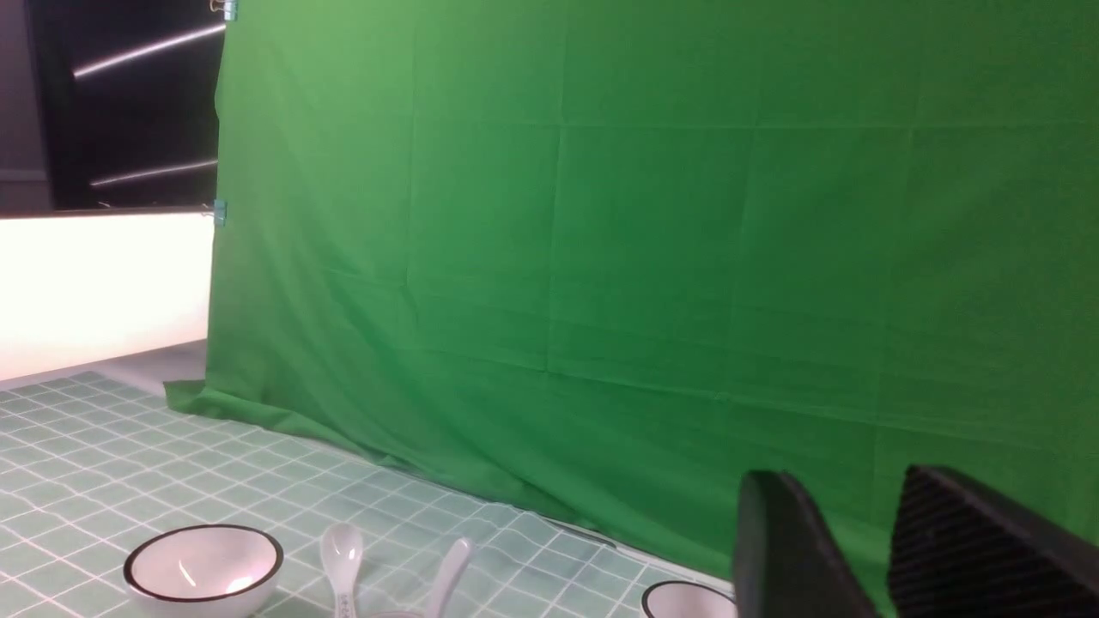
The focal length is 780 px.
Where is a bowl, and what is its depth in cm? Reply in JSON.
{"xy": [200, 572], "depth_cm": 63.3}
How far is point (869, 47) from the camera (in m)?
0.67
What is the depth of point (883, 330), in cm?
69.5
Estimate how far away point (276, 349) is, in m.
1.00
